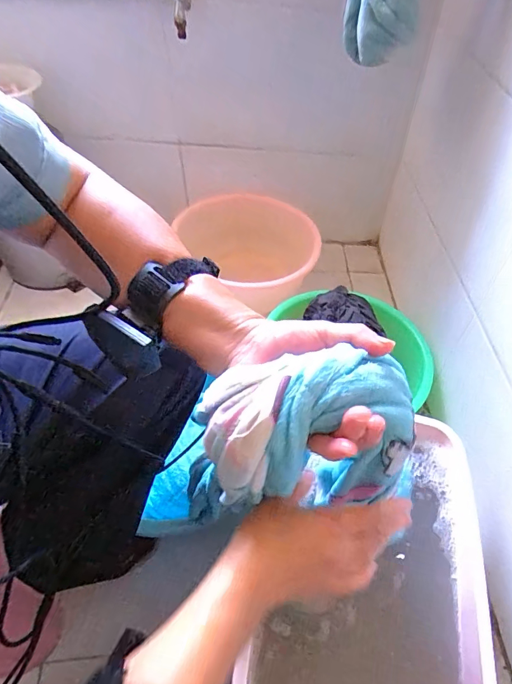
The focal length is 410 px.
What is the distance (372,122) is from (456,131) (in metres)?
0.191

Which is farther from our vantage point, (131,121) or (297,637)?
(131,121)

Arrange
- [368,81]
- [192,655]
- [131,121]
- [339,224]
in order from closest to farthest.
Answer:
[192,655] → [368,81] → [131,121] → [339,224]

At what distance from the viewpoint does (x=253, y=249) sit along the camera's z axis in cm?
127.8

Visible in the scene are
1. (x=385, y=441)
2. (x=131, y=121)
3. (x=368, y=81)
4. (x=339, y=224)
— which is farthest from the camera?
(x=339, y=224)

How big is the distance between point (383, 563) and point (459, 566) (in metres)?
0.115

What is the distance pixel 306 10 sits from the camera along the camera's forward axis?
77.2 cm

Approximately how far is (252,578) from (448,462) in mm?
469

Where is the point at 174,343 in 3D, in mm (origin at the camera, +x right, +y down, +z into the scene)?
(-62, 3, 352)

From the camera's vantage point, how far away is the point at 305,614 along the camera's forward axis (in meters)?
0.517

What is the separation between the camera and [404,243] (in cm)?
120.0

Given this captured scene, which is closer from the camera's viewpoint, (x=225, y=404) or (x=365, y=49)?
(x=225, y=404)

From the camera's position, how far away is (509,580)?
625 mm

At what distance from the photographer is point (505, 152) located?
0.793 metres

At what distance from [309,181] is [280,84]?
0.882 feet

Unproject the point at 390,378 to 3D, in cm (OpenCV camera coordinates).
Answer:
(9.8, 2.7, 28.2)

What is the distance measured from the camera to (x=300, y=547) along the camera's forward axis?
0.294 m

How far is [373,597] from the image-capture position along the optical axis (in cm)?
52.3

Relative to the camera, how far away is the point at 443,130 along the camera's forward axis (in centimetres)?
83.4

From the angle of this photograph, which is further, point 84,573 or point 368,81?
point 368,81

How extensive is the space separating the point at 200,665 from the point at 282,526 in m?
0.096

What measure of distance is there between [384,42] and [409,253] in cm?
63.8

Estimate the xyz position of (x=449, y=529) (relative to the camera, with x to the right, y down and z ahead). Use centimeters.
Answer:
(29.5, 28.3, 57.1)
